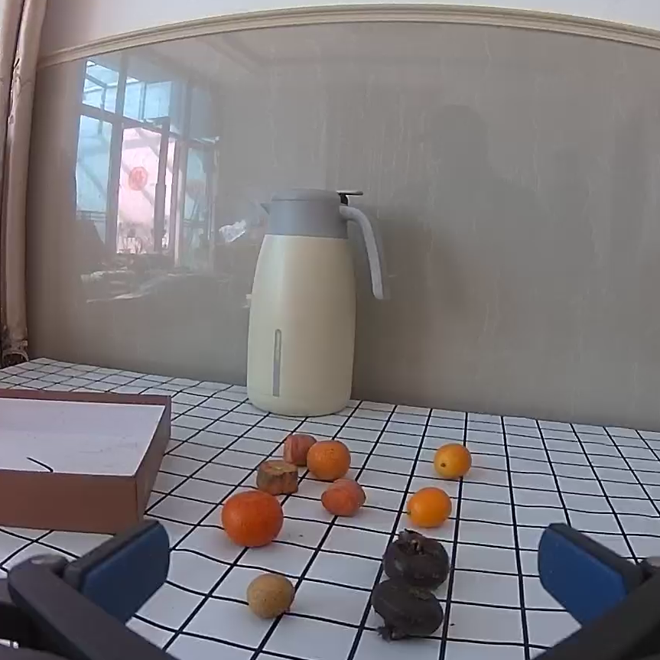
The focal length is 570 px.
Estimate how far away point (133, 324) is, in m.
0.866
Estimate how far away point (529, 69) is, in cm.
66.3
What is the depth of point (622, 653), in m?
0.062
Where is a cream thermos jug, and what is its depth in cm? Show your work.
Position in the image: (303, 295)
Opposite edges: (310, 415), (323, 190)
Size in pixels = √((323 - 310)² + (415 - 190)²) = 225 px
Actual size ≈ 26.7 cm
Distance = focal length · actual size / size in pixels = 570 · 26.7 / 225 = 67.6 cm
